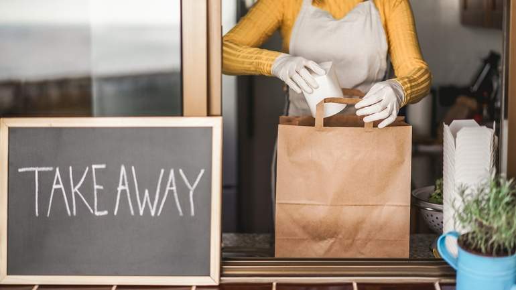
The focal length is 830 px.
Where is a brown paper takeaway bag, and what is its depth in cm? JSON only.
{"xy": [342, 186], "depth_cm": 189.0}
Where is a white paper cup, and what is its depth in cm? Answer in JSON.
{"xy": [325, 91], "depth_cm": 199.0}
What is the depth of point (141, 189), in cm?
173.0
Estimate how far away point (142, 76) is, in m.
2.545
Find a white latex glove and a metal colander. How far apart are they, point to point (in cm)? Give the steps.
White latex glove: at (297, 72), depth ≈ 204.2 cm
Metal colander: at (428, 208), depth ≈ 210.2 cm
Offset across the image ≈ 47.9 cm
Depth offset = 210.2 − 204.2 = 6.0 cm
Straight-line distance = √(offset across the image² + depth offset²) = √(47.9² + 6.0²) = 48.3 cm
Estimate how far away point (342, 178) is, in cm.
188.8
